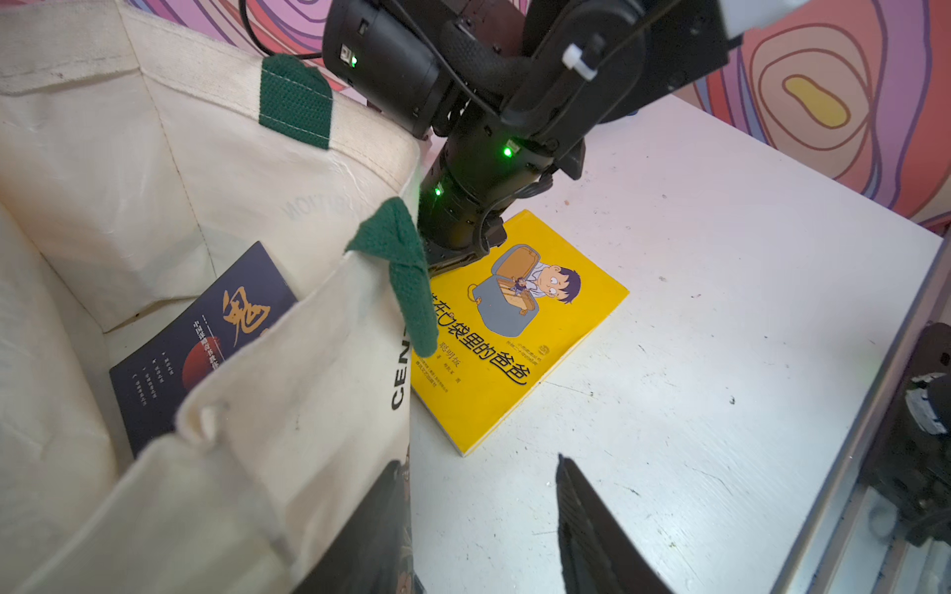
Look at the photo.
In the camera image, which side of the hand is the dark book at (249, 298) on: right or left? left
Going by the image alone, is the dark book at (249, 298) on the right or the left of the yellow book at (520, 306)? left
